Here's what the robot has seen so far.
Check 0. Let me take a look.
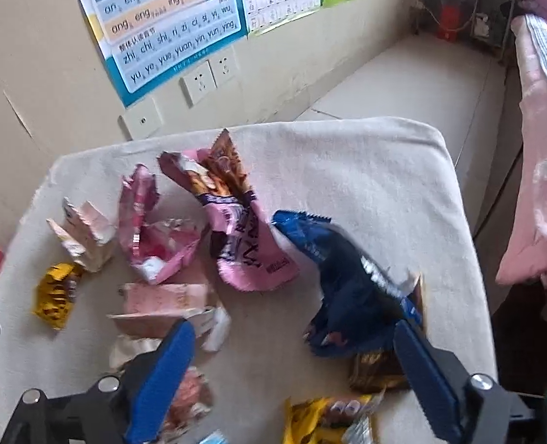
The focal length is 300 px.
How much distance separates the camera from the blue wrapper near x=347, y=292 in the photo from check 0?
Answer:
Approx. 173 millimeters.
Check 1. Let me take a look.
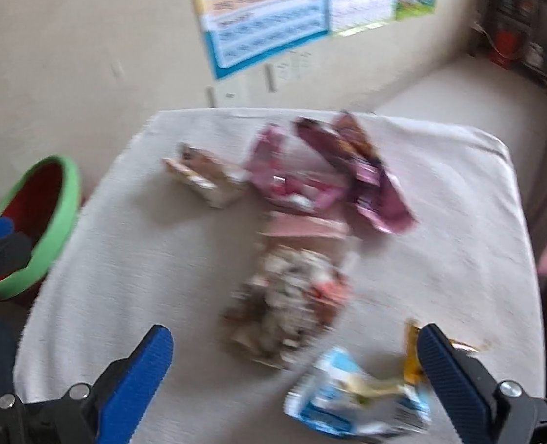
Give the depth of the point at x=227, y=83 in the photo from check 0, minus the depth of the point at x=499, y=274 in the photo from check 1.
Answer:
529 millimeters.
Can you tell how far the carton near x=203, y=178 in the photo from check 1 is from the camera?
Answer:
Approx. 308 millimeters.
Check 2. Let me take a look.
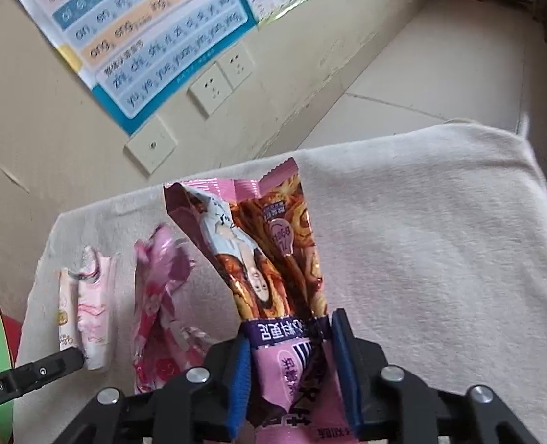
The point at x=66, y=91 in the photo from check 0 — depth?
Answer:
Approx. 426 millimeters.
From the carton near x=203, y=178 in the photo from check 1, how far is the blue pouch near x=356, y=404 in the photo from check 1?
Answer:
Approx. 252 millimeters.
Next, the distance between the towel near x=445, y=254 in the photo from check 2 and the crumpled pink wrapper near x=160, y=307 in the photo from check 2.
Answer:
Approx. 173 millimeters.
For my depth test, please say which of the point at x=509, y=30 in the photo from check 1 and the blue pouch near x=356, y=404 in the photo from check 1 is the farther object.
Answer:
The point at x=509, y=30 in the photo from check 1.
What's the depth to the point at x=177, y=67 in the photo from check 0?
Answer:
Approx. 608 millimeters.
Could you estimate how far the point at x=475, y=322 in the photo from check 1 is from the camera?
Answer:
Approx. 203 millimeters.
